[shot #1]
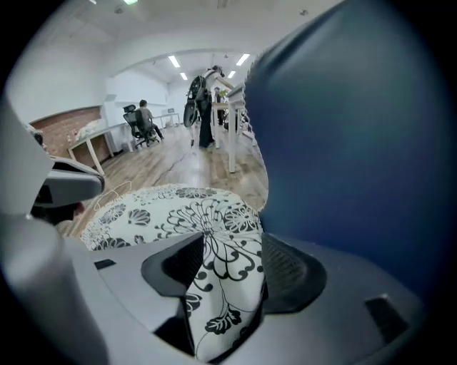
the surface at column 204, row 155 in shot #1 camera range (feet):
5.4
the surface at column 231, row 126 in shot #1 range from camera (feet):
2.9
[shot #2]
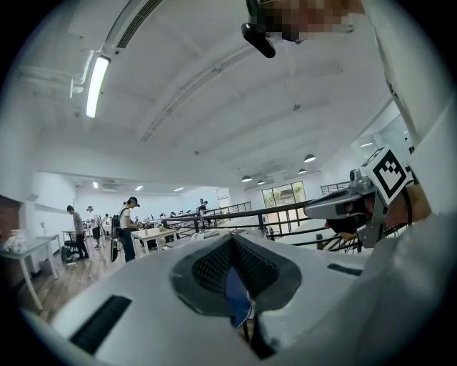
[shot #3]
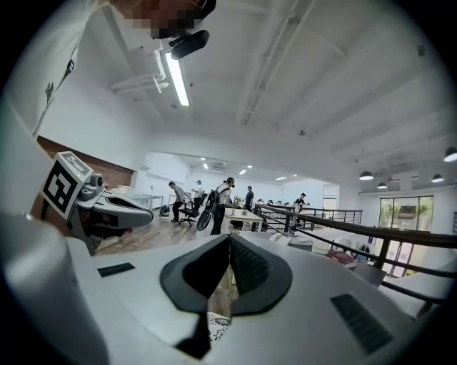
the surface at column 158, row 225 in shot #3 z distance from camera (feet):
8.7
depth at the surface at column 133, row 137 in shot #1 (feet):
7.7
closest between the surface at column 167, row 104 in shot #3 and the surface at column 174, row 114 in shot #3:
surface at column 167, row 104 in shot #3
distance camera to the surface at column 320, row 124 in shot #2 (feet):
11.2
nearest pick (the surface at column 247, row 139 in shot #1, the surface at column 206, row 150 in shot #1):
surface at column 206, row 150 in shot #1
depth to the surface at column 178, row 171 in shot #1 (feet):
4.0
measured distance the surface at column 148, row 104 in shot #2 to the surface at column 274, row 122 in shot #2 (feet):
12.5
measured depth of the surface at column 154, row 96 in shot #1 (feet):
11.3
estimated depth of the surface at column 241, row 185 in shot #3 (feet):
17.4
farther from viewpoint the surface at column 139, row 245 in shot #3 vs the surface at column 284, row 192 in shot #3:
surface at column 284, row 192 in shot #3
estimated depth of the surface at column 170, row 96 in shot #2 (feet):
5.7
